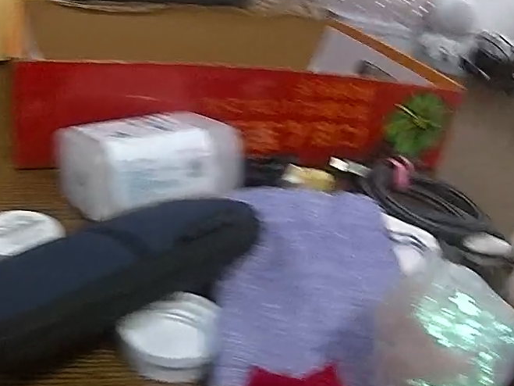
[request] which direction does the white lid need to be dragged to reach the lilac cloth seen at (297, 284), right or left?
[reply] Right.
[request] which direction does the lilac cloth seen at (297, 284) need to be dragged to reach the white bottle, right or left?
[reply] Left.
[request] To bring the dark zip case seen at (94, 287) to the crinkled shiny wrapper, is the motion to the right or to the left in the image?
[reply] Right.
[request] So to get the crinkled shiny wrapper to the white bottle, are we moving it closer to the camera or farther from the camera?
[reply] Farther.
[request] Is the white lid too wide to fit in a gripper that opens to 8 cm? (Y/N)
[reply] N.
[request] vertically in the picture, does the white bottle go down or up to reach the lilac cloth seen at (297, 284)?
[reply] Down.
